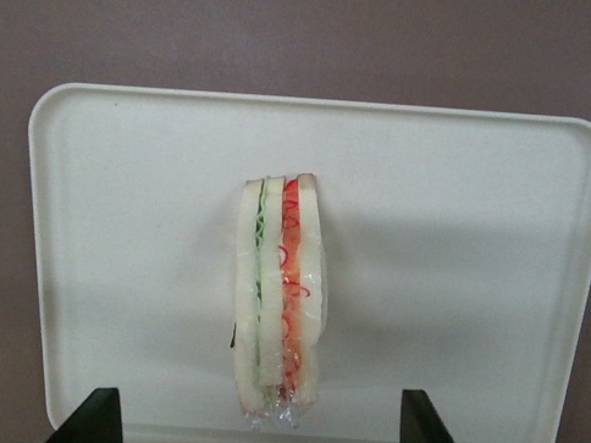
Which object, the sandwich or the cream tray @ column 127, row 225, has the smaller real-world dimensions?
The sandwich.
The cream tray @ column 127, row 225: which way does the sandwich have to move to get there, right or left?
Left.
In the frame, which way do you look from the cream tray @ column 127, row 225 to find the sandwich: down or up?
Down.
